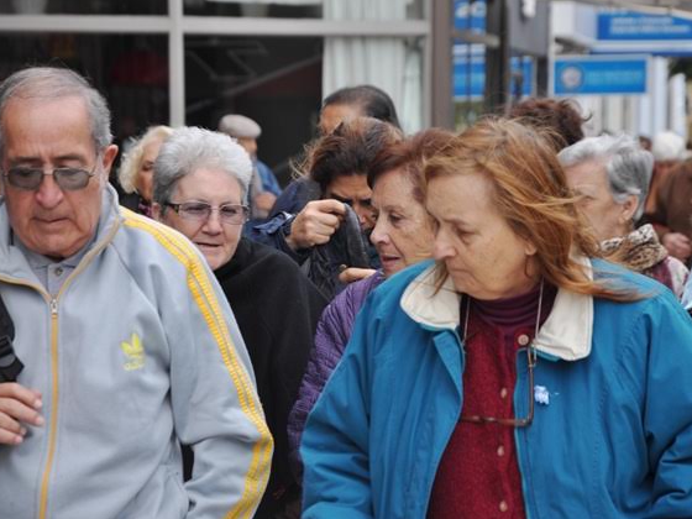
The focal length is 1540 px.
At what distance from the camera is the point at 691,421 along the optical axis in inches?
130

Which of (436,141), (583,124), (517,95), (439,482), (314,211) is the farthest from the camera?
(517,95)

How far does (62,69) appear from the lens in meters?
3.65

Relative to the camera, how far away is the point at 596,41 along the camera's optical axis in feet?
101

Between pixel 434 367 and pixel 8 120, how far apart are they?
3.66 feet

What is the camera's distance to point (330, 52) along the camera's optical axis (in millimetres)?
12103

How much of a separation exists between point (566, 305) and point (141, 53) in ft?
29.4

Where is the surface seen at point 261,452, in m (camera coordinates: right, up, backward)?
(-0.20, -0.46, -3.65)

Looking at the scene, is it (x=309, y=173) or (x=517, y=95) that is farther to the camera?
(x=517, y=95)

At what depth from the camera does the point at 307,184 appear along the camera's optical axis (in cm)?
633

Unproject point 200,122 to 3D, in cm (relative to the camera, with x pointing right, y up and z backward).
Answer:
(-116, 110, -1233)

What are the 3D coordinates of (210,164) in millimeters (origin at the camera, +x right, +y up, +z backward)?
(-455, 318, -5167)

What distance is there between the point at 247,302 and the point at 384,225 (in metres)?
0.55

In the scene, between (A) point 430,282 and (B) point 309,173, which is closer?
(A) point 430,282

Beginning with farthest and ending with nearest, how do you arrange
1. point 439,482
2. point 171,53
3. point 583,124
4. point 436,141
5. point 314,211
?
point 171,53
point 583,124
point 314,211
point 436,141
point 439,482

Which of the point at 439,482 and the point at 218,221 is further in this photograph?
the point at 218,221

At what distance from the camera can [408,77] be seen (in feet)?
40.0

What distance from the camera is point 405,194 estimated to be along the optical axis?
4.83 m

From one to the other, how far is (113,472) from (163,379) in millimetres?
245

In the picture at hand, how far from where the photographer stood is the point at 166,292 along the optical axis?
11.6 ft

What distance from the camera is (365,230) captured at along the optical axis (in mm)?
5816

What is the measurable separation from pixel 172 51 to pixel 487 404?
28.4 feet

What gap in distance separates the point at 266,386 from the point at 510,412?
1775mm
